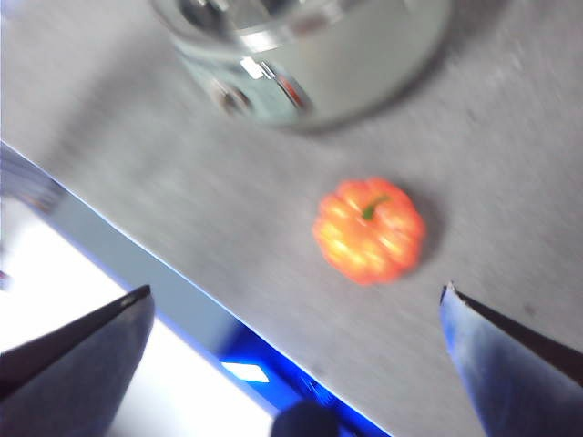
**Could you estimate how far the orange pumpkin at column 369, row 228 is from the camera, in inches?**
11.7 in.

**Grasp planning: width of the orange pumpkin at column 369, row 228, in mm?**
75 mm.

